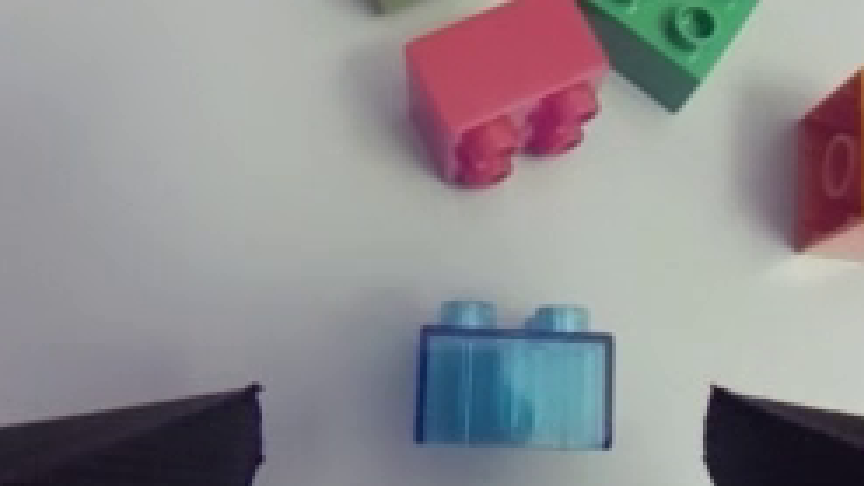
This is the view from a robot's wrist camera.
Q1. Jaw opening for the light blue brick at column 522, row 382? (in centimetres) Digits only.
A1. 1.9

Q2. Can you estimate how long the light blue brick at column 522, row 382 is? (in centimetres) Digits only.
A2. 3.1

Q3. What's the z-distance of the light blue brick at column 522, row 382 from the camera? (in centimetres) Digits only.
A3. 12.5

